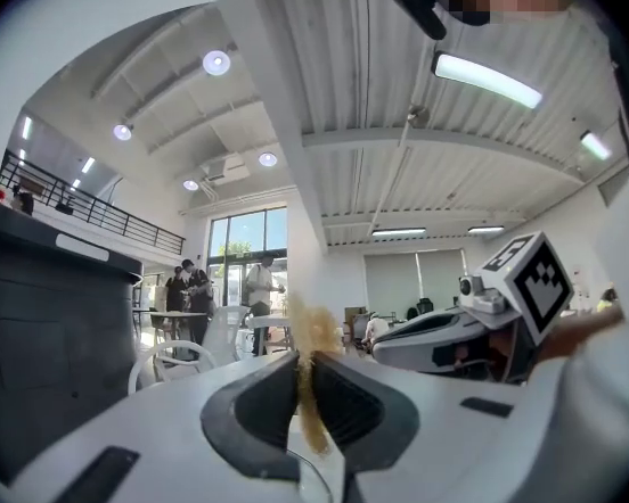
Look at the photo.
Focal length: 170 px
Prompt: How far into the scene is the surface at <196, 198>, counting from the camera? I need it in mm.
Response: 5840 millimetres

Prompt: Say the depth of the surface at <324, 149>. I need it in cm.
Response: 167.1 centimetres

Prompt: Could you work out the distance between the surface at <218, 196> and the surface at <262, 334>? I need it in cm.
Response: 565.1 centimetres

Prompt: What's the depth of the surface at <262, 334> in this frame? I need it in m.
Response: 1.937 metres

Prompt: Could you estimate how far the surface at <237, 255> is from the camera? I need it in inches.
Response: 220.0 inches

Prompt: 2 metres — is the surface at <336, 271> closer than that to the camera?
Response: No

